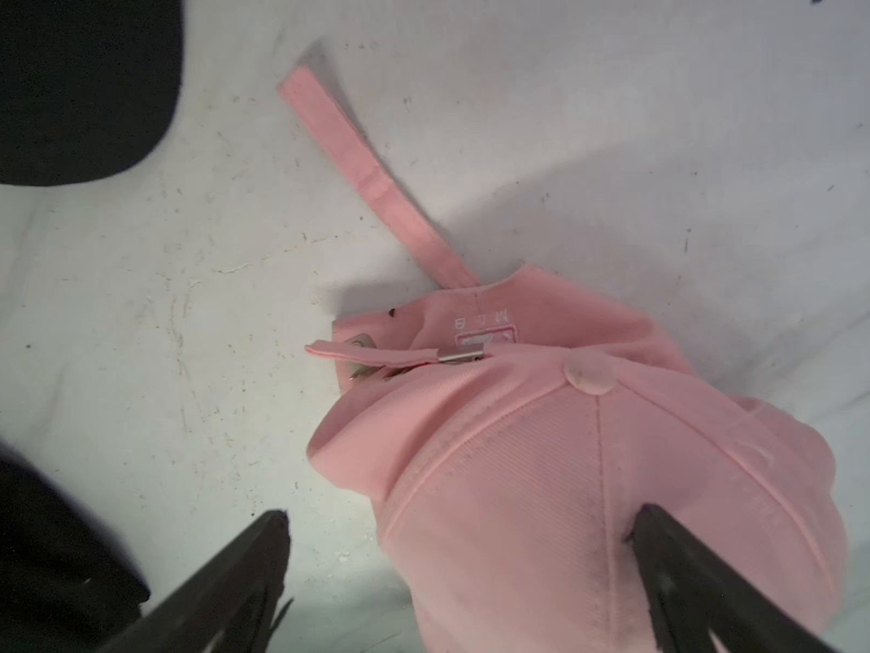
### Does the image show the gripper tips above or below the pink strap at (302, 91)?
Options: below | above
below

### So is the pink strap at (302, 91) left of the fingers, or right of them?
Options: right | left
left

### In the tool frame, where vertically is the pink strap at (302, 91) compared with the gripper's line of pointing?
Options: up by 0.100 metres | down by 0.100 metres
up by 0.100 metres

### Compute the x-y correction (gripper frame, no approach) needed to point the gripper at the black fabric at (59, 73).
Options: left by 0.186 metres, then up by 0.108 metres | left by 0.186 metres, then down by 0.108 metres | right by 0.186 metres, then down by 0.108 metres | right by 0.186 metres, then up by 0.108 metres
left by 0.186 metres, then up by 0.108 metres

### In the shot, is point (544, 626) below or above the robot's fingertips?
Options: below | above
below

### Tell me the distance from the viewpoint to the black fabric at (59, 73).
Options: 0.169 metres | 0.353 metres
0.169 metres

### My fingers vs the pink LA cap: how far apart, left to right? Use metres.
Right by 0.014 metres.

